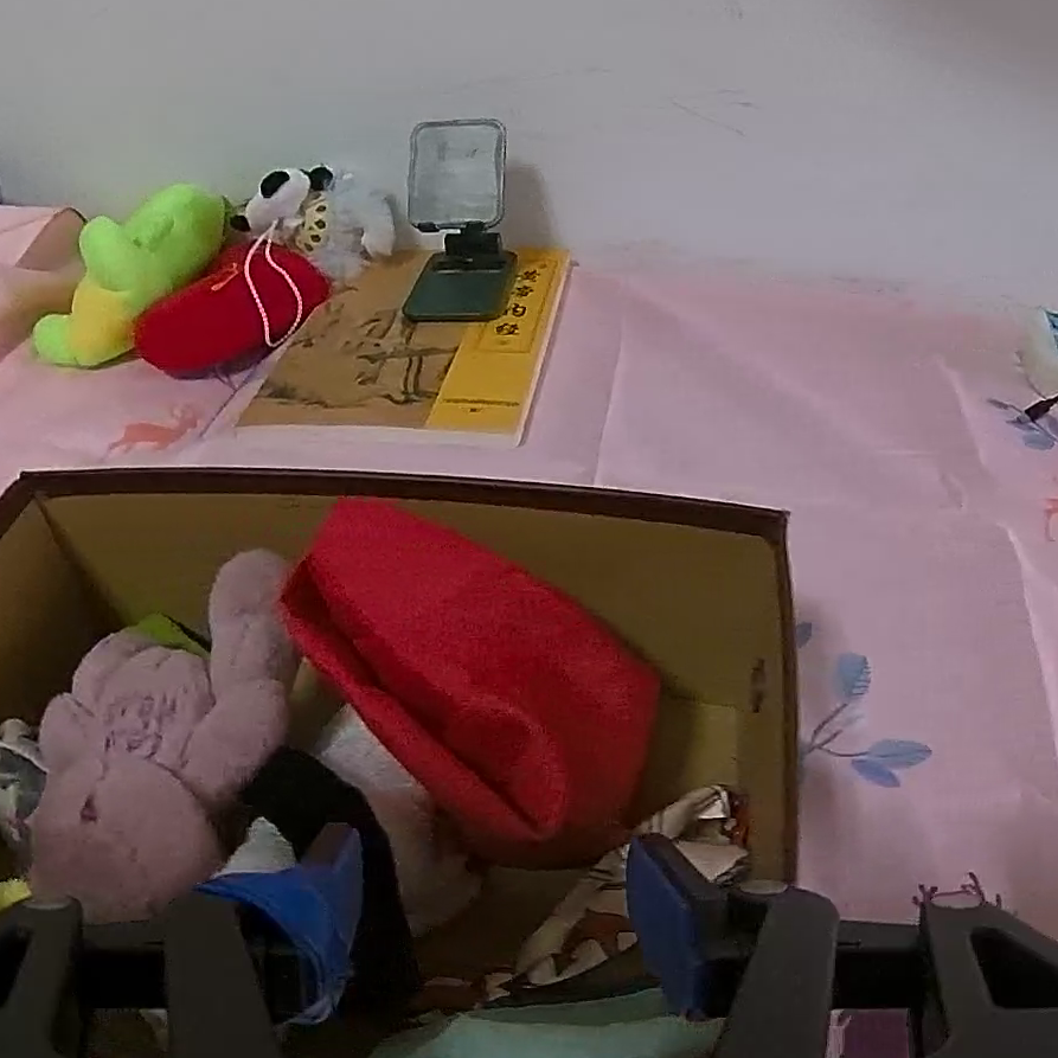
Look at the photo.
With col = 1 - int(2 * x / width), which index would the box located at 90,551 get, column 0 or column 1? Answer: column 1
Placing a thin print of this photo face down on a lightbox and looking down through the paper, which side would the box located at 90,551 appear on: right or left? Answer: right
